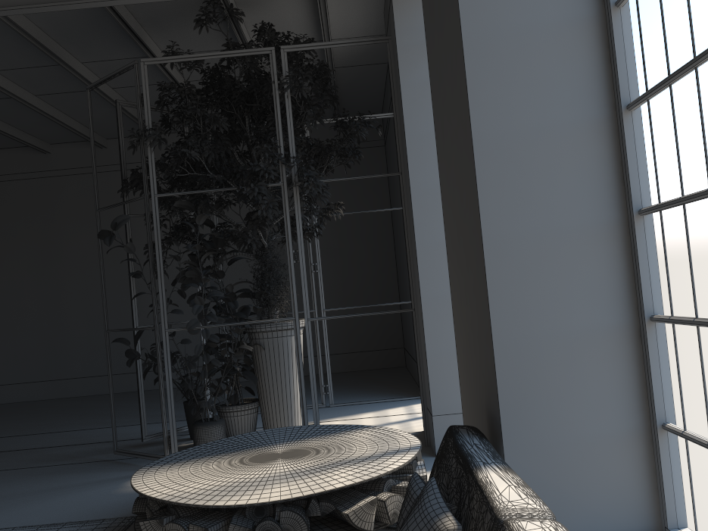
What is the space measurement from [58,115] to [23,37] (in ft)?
10.0

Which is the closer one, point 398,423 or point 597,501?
point 597,501

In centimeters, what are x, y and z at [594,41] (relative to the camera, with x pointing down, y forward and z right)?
(-83, 247, 88)

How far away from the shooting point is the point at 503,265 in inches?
95.8

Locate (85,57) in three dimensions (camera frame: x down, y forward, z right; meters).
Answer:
(-2.42, 7.86, -3.14)

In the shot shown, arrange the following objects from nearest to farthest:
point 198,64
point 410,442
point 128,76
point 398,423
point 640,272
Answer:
1. point 640,272
2. point 410,442
3. point 198,64
4. point 398,423
5. point 128,76

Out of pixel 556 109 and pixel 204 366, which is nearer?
pixel 556 109

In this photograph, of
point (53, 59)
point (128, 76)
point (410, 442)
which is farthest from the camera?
point (128, 76)

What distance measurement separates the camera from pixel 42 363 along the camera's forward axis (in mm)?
11375

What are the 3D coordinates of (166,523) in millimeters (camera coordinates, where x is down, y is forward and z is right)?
(1267, 3311, -924)

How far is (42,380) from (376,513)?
9641 mm

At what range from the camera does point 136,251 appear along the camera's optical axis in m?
11.4

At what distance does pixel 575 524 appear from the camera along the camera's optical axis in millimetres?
2395

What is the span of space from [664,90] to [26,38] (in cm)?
659

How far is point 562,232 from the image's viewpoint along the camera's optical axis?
8.00 feet

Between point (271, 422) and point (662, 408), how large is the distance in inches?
175

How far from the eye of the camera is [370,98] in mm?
10567

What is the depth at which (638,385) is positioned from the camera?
2412 mm

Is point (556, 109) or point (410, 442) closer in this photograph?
point (556, 109)

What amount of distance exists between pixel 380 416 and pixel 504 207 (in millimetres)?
4893

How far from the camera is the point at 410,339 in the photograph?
9572 millimetres

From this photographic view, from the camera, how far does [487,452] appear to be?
222cm

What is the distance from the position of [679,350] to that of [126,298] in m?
10.4
